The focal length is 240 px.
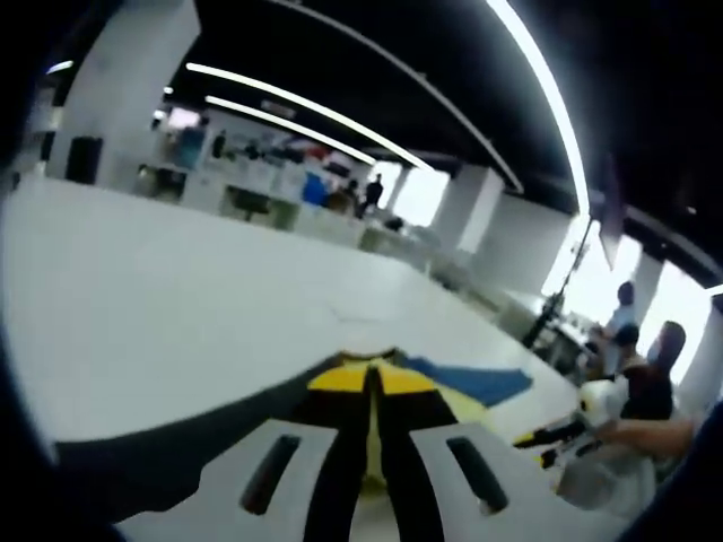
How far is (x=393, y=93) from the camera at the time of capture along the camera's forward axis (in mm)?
3124

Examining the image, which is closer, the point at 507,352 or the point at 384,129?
the point at 507,352

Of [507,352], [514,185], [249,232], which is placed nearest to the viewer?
[507,352]

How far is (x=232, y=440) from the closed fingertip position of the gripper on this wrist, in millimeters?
194

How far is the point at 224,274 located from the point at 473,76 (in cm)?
320.5

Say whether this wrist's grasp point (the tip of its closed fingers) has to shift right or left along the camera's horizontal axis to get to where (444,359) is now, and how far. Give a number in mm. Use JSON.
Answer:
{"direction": "right", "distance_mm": 178}

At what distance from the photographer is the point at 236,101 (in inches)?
166.42

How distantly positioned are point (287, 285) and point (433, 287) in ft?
2.51

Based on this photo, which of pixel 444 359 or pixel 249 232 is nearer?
pixel 444 359

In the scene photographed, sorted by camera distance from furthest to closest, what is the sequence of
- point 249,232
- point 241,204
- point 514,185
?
point 514,185 > point 241,204 > point 249,232

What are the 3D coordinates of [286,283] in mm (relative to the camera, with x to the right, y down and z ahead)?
(-204, 48, 561)

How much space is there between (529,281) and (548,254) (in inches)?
26.18

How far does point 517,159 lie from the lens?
3392 mm

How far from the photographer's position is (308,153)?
18.003ft

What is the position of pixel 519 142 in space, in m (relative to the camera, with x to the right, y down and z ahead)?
(2.349, -1.913, 2.909)

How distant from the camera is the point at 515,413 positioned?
37.3 centimetres

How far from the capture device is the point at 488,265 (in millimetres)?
4617

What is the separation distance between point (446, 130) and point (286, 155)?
3.63 meters

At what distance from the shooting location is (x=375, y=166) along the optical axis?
237.79 inches

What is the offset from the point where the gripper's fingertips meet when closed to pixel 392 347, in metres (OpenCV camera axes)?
(0.050, 0.127, 0.368)

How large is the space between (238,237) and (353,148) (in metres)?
5.88

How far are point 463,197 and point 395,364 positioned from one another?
14.907ft

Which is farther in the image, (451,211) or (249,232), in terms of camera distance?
(451,211)

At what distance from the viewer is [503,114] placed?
2.48 metres

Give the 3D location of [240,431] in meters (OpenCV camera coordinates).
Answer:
(-0.137, 0.177, 0.180)

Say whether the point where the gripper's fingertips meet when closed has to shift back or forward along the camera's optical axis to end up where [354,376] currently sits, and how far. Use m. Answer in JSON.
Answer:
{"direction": "back", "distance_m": 0.025}

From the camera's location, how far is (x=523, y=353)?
28.53 inches
